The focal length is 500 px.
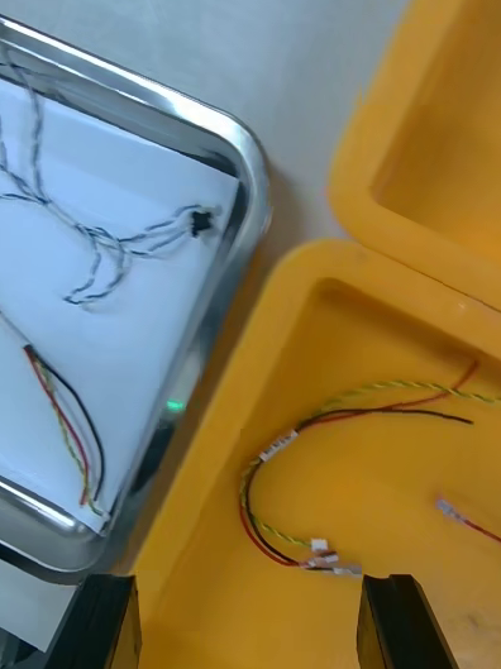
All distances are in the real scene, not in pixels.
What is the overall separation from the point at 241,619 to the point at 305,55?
305 millimetres

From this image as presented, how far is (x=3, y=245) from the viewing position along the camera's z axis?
0.899 feet

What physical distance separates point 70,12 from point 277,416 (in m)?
0.234

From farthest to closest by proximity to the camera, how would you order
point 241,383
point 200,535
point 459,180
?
point 200,535
point 459,180
point 241,383

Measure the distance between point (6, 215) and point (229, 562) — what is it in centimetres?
22.9

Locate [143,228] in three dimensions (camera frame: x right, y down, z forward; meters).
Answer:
(-0.056, -0.055, 0.261)

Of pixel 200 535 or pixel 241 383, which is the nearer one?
pixel 241 383

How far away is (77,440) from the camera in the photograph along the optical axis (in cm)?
28.4

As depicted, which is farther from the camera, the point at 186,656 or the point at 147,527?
the point at 186,656

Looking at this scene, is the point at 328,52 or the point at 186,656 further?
the point at 186,656

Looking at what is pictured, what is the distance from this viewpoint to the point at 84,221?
26.6 cm

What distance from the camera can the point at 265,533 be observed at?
273 millimetres

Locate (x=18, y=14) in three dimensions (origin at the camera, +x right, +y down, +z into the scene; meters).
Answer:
(-0.120, -0.165, 0.259)

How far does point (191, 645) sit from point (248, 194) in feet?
0.854

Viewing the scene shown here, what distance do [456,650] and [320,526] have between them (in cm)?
10.1

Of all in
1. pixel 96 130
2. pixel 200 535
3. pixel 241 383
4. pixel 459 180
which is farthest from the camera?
pixel 200 535

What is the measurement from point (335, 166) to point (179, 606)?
0.842 feet

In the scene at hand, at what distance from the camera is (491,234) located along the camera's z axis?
0.782 feet

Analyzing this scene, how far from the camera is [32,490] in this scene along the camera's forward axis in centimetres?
29.3

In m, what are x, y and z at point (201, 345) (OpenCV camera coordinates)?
(-0.023, 0.006, 0.238)

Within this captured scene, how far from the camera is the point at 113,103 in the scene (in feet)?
0.790

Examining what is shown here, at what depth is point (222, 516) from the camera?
27.7 centimetres

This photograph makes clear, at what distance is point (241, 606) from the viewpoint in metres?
0.282
